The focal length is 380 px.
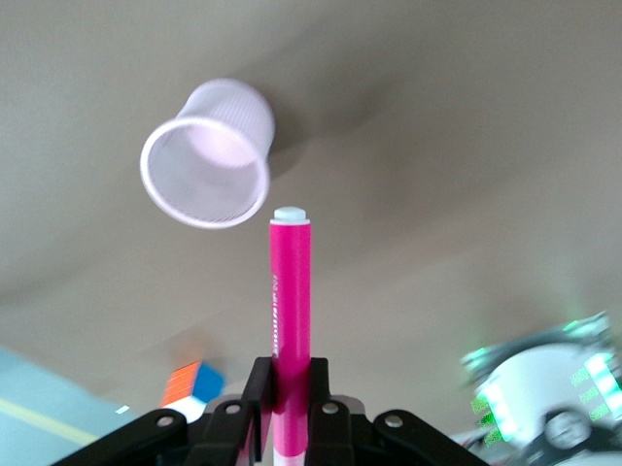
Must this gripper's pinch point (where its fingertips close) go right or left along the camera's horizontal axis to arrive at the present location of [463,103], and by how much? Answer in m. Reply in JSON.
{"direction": "right", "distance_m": 0.142}

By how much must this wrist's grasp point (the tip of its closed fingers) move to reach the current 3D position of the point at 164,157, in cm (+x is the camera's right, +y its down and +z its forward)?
(-10.6, -12.4, 12.9)

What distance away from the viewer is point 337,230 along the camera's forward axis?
0.42 m

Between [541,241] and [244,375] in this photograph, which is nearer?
[541,241]

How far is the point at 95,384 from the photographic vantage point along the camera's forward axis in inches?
24.78

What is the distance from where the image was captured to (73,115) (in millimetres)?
335

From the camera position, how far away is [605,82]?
320mm

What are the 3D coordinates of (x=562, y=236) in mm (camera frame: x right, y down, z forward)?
(284, -1, 427)

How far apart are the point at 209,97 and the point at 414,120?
17.9 cm

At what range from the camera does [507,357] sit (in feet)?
1.91

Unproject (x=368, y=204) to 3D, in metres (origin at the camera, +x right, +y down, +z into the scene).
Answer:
(0.058, -0.035, 0.398)

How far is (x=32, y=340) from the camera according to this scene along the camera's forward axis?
54.9 centimetres

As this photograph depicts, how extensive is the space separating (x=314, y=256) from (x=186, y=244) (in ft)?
0.49

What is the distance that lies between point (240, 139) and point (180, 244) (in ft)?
0.74

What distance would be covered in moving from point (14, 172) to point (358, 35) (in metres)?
0.35

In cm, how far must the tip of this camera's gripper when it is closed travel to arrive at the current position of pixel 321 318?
35.8

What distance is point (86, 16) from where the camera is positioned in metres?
0.29

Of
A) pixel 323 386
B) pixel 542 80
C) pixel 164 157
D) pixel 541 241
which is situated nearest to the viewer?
pixel 323 386

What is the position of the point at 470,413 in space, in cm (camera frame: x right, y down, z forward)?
(29.3, 32.9, 69.9)

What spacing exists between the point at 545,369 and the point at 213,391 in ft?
1.61

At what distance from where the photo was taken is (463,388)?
0.64 metres

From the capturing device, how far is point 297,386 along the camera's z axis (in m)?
0.14

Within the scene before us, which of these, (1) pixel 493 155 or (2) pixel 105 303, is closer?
(1) pixel 493 155

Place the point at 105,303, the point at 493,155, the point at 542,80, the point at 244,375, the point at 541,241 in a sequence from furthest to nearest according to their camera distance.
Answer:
1. the point at 244,375
2. the point at 105,303
3. the point at 541,241
4. the point at 493,155
5. the point at 542,80

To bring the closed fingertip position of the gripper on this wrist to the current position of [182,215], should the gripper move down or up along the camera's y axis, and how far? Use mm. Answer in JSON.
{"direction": "up", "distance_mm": 79}

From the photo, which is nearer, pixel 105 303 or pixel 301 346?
pixel 301 346

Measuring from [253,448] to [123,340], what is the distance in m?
0.51
